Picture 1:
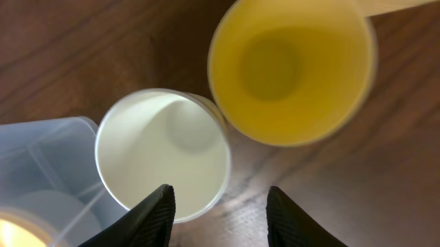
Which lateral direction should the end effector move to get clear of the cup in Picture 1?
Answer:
left
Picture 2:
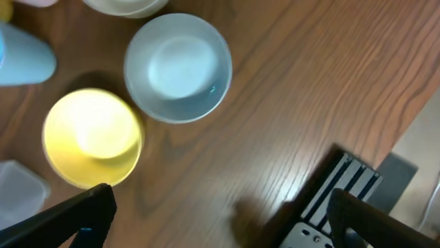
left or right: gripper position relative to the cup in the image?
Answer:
right
